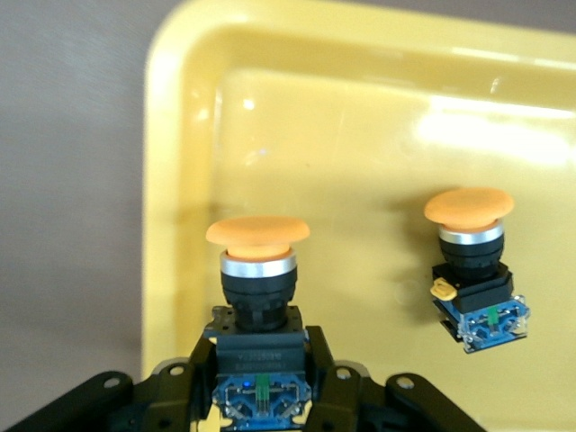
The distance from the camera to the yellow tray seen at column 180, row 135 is 15.5 cm.
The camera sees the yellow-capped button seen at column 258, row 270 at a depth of 12.9 cm.
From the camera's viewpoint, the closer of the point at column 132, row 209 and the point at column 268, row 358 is the point at column 268, row 358.
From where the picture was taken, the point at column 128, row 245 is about 18.6 cm away.
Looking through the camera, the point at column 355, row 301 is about 20.1 cm away.
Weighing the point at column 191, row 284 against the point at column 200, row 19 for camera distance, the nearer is the point at column 200, row 19.
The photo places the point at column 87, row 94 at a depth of 16.8 cm.
